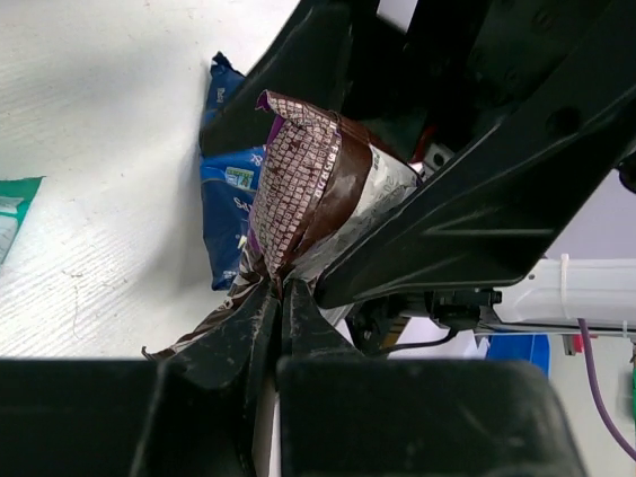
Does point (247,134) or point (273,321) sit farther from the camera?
Point (247,134)

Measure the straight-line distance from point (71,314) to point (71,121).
Approx. 12.1 cm

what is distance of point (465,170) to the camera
Approx. 12.0 cm

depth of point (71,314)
Approx. 26.4 cm

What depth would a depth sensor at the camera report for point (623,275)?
Approx. 42.1 cm

